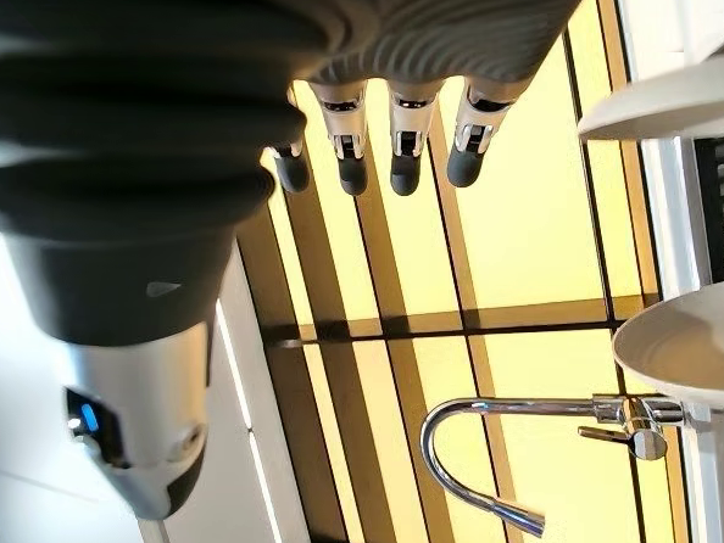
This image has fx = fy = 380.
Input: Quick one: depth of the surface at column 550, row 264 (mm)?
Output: The camera is 757 mm from the surface at column 550, row 264.
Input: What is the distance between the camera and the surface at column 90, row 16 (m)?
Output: 0.039 m, roughly.
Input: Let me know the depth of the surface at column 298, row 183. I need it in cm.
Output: 17.5 cm or so.
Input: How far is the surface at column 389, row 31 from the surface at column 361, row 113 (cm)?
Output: 7.8 cm or so.
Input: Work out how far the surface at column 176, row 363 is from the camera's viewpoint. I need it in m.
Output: That's 0.065 m.
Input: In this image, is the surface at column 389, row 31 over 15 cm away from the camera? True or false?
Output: false
